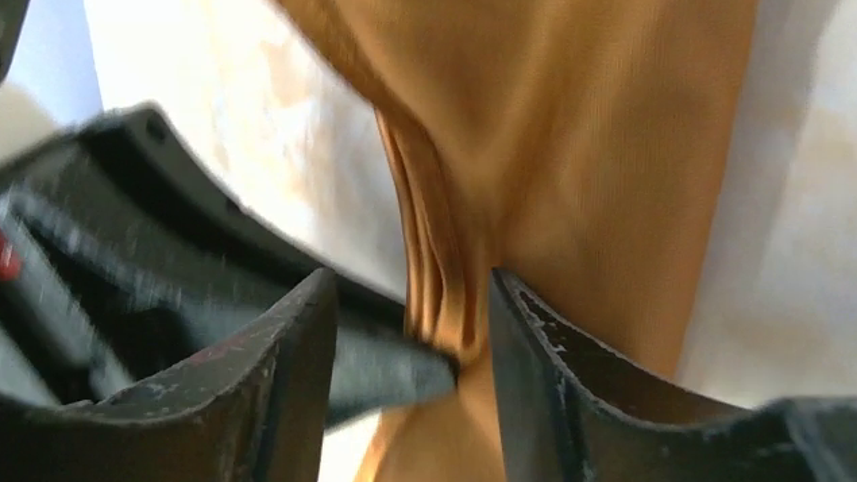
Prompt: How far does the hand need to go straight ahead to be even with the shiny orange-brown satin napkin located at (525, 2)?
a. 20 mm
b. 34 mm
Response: b. 34 mm

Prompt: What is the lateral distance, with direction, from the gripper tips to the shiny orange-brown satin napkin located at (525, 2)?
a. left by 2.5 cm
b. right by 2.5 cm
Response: b. right by 2.5 cm

